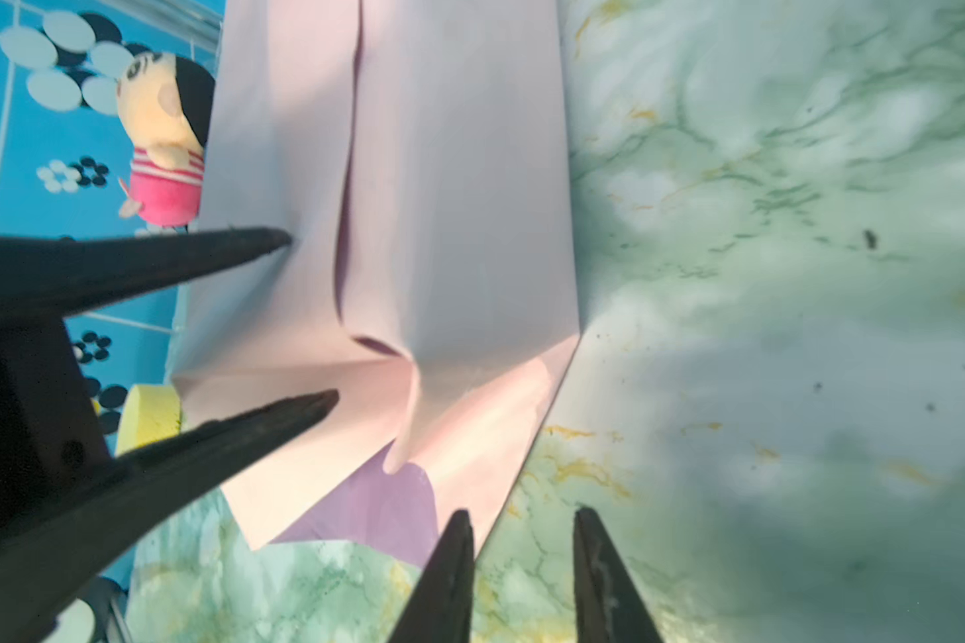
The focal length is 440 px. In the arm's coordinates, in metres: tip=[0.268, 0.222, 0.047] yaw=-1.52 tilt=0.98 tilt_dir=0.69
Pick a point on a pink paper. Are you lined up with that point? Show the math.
Pink paper: pixel (389, 114)
Going straight down, the gripper lands at: (605, 508)
Error right in the image ≈ -0.005 m
Error up in the image ≈ 0.081 m
Image right, in the arm's axes = (cos(yaw), sin(yaw)) = (cos(-1.52), sin(-1.52)) = (0.051, -0.999)
Image up, in the arm's axes = (-sin(yaw), cos(yaw)) = (0.999, 0.051)
Move = error right × image right + error up × image up = -0.005 × (0.051, -0.999) + 0.081 × (0.999, 0.051) = (0.081, 0.009) m
Goal = tip + move = (0.268, 0.222) + (0.081, 0.009) = (0.349, 0.231) m
Distance to move = √(0.081² + 0.009²) = 0.081 m
Lined up (within 0.02 m)? 0.081 ≥ 0.02, so no
